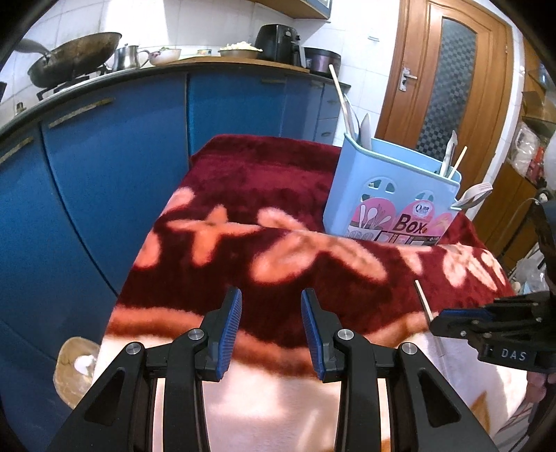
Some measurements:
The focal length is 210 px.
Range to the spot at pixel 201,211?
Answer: 25.7 cm
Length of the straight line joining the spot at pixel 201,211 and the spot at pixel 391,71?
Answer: 152.0 cm
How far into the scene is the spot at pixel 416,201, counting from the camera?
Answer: 19.8 cm
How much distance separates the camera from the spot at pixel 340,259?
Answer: 20.9 cm
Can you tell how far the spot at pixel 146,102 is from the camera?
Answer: 36.1 cm
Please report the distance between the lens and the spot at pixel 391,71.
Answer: 92.4 cm
